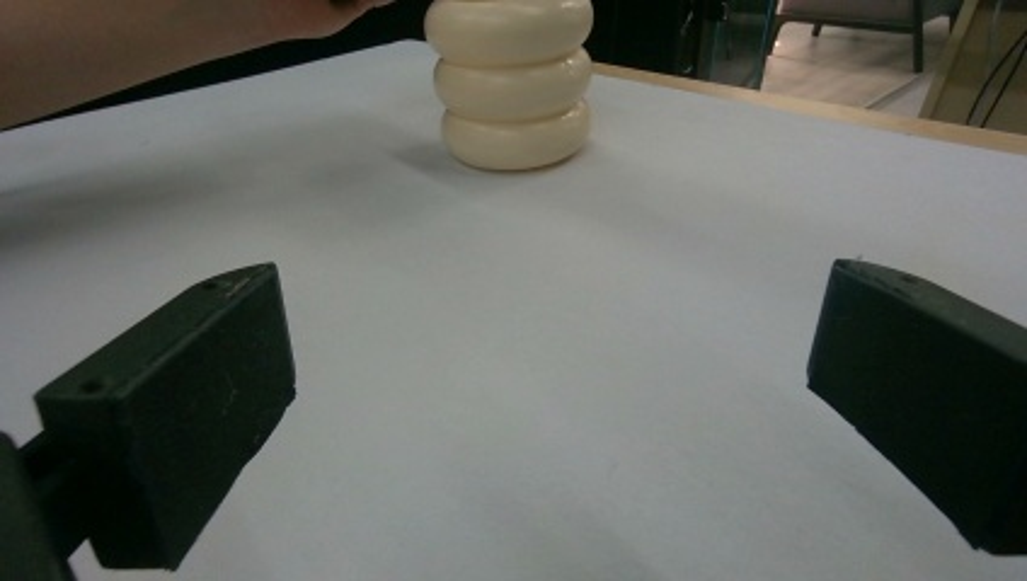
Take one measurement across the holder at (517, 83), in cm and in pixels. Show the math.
Physical size ≈ 9.4 cm
Opposite edges: (434, 85), (587, 85)
Apparent size = 587 − 434 = 153 px
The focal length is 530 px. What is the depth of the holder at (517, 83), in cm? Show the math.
Distance = focal length × physical size / apparent size = 530 × 9.4 / 153 = 32.6 cm
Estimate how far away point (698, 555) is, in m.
0.14
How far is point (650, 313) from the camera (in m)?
0.22
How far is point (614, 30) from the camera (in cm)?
150.0
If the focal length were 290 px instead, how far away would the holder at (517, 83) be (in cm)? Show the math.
Distance = focal length × physical size / apparent size = 290 × 9.4 / 153 = 17.8 cm
